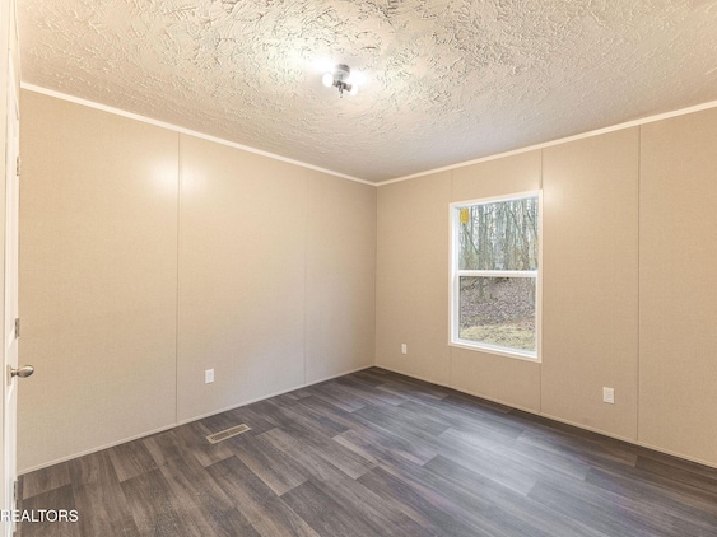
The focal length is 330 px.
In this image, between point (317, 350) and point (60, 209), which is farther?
point (317, 350)

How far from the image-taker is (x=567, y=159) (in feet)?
9.17

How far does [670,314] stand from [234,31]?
334 cm

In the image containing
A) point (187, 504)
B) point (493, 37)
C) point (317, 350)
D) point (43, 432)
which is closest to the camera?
point (493, 37)

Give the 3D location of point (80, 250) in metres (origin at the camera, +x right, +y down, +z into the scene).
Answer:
(-1.95, -0.13, 2.38)

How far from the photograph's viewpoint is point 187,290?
2.87 metres

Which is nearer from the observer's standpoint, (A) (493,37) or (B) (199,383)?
(A) (493,37)

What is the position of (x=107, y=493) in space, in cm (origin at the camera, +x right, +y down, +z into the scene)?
(-149, 135, 200)

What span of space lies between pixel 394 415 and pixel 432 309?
4.30ft

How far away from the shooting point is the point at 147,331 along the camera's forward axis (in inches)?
105

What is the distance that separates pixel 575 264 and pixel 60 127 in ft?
13.3

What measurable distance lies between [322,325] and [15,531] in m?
2.62

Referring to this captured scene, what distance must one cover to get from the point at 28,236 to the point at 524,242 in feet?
12.7

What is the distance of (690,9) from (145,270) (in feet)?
11.8

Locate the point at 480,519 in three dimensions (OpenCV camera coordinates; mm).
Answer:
(674, 1378, 1750)

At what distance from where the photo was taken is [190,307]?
2882 mm

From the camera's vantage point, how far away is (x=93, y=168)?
2.43 m

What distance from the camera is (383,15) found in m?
1.52

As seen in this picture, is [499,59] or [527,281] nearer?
[499,59]

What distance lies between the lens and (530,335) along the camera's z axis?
3.09 metres

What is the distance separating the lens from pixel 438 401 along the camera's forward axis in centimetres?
329

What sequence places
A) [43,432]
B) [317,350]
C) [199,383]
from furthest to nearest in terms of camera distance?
[317,350] → [199,383] → [43,432]

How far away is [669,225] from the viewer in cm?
230
